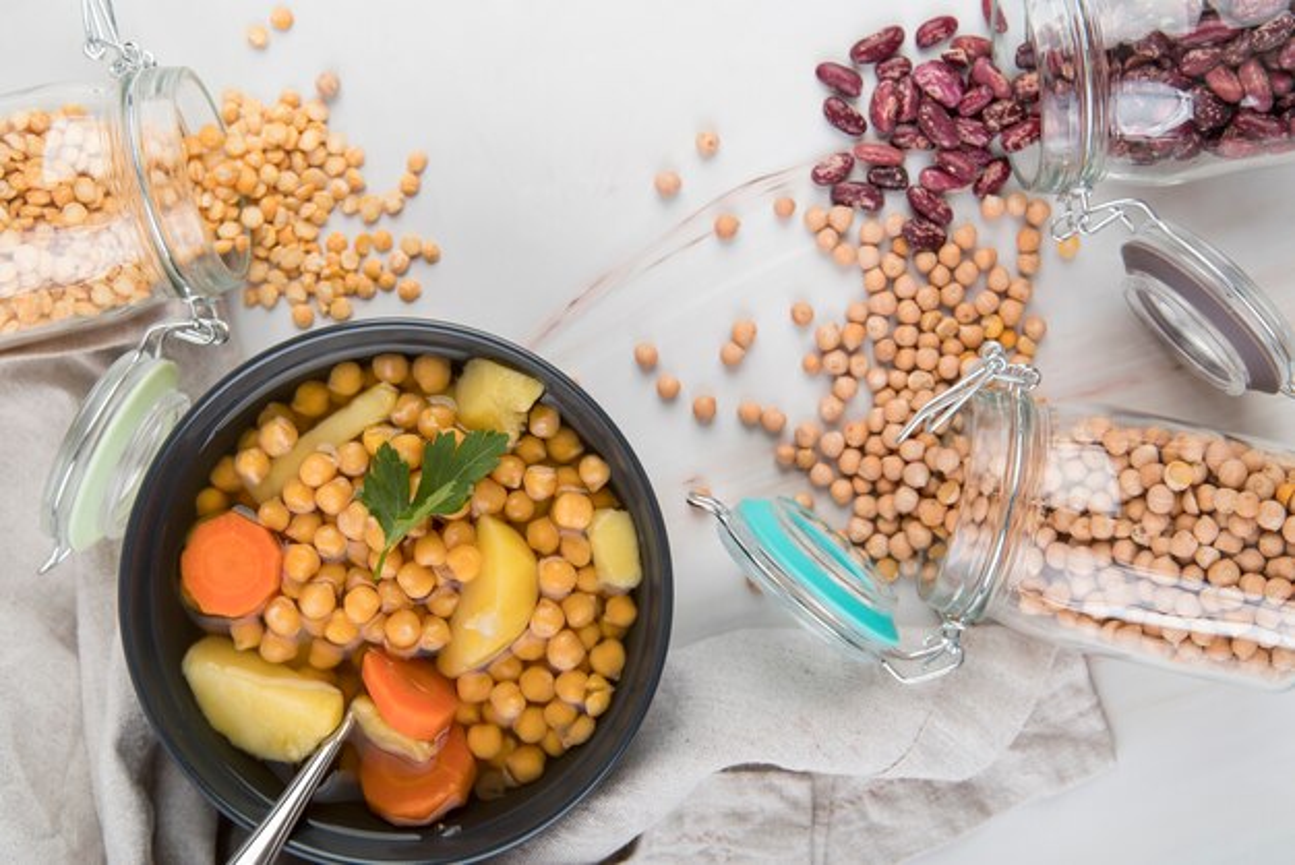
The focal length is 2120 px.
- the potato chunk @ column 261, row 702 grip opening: 29 mm
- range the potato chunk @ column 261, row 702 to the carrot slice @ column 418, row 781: 55 mm
